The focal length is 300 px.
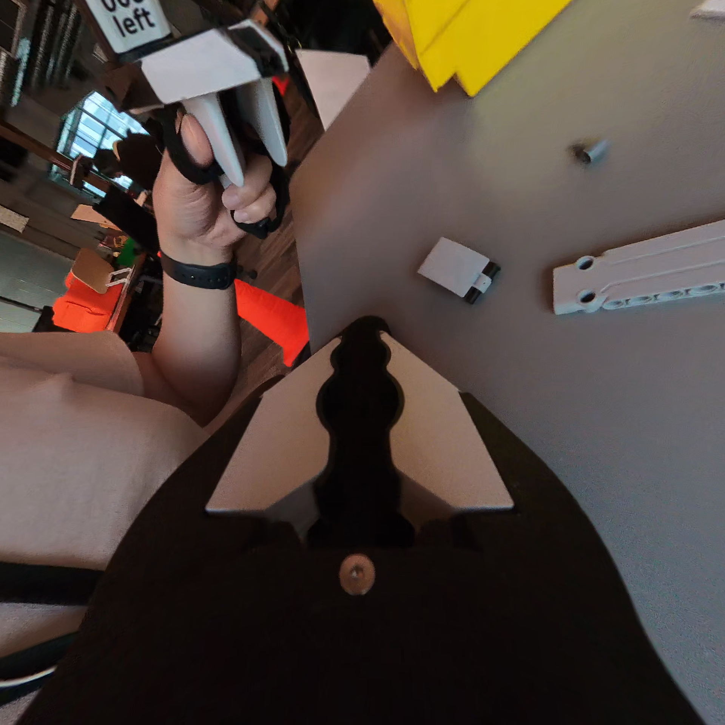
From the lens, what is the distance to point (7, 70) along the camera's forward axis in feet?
13.782

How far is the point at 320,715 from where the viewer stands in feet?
0.123

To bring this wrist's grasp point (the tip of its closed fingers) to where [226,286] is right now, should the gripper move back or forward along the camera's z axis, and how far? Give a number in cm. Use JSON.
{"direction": "forward", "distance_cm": 16.1}

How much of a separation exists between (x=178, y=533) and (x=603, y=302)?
158 millimetres

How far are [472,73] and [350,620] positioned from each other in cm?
30.8

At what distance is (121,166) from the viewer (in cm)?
242.9

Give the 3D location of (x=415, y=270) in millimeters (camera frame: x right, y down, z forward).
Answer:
(37, -64, 212)

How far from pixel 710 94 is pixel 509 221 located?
0.083 m

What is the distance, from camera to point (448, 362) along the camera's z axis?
0.170 metres

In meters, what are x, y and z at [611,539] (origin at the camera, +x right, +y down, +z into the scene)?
(0.085, 0.060, 0.104)

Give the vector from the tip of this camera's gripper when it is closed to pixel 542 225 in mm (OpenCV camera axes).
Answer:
(95, -58, 5)

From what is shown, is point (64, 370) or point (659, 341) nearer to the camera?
point (659, 341)

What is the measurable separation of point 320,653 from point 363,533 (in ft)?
0.369

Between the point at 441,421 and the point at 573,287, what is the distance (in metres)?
0.096

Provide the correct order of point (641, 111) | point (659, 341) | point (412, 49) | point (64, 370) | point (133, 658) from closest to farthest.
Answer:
point (133, 658), point (659, 341), point (641, 111), point (412, 49), point (64, 370)

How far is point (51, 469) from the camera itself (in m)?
0.172

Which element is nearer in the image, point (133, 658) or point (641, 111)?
point (133, 658)

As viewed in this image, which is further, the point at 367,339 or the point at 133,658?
the point at 367,339

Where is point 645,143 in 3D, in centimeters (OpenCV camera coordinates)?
(12.8, -9.9, 13.8)

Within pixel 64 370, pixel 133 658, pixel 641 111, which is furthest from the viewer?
pixel 64 370

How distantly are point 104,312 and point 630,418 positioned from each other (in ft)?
9.478

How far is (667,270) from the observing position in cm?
11.1

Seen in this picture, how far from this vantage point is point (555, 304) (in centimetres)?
13.4

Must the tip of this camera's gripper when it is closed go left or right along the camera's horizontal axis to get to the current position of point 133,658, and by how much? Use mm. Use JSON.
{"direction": "left", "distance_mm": 30}

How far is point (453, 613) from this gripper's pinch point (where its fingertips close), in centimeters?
12.0

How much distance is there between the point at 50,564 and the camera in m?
0.149

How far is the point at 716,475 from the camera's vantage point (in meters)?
0.093
